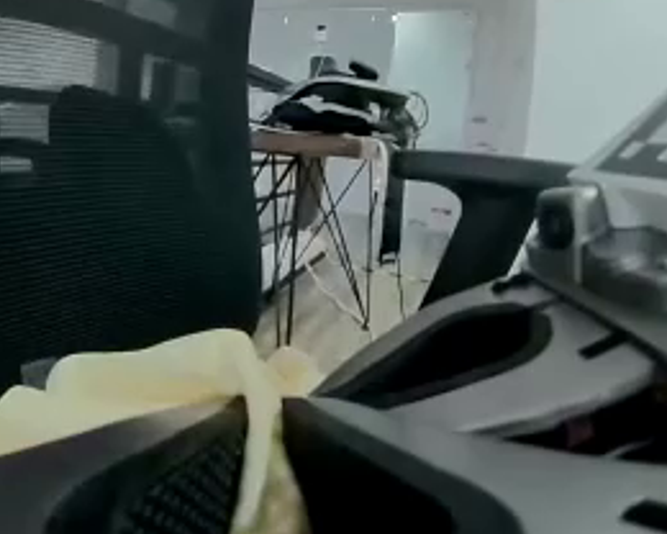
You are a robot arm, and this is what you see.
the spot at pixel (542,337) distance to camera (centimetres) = 12.0
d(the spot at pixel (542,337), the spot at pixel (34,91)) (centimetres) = 31.2
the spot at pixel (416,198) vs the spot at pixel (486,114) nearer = spot at pixel (486,114)
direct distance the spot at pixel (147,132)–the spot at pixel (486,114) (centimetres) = 349.8
